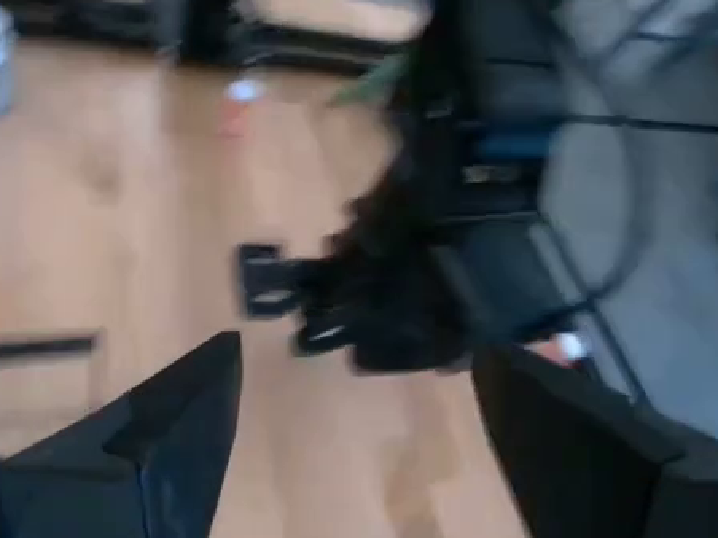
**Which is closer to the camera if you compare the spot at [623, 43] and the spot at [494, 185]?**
spot at [494, 185]

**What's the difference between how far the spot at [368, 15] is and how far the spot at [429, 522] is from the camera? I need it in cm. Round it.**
36

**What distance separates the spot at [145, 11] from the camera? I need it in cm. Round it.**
60

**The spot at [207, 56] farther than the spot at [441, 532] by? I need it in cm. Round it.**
16

